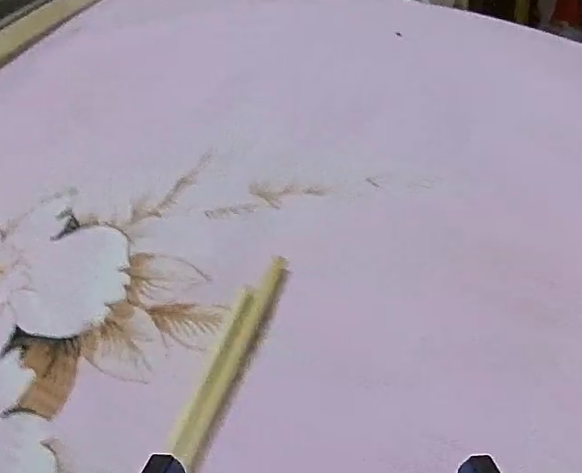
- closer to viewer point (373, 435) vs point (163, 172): point (373, 435)
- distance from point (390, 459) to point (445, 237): 8.1 centimeters
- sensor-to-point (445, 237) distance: 17.8 centimeters
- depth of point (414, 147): 21.7 centimeters
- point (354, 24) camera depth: 31.1 centimeters
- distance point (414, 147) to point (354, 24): 13.1 centimeters
